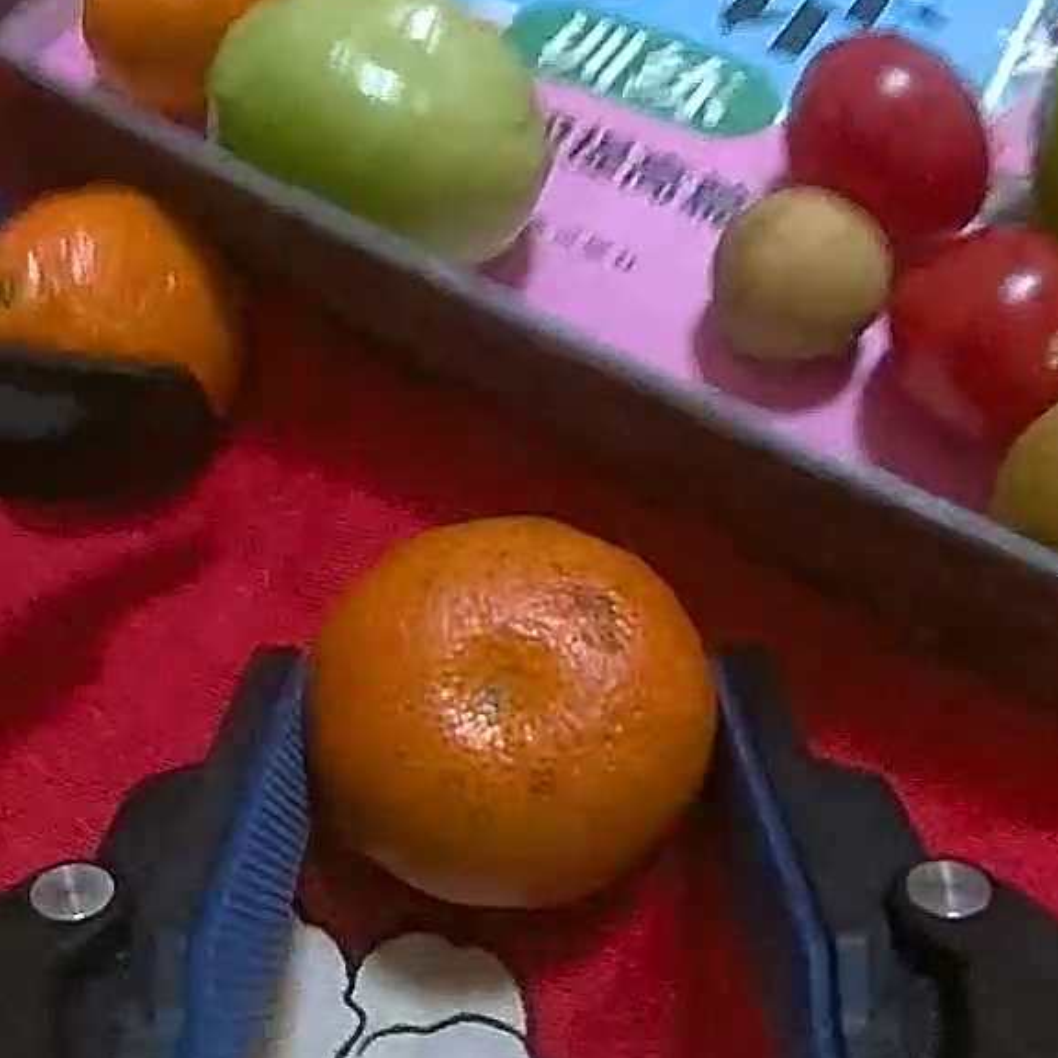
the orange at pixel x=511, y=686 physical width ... 4 centimetres
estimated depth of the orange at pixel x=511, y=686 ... 10 centimetres
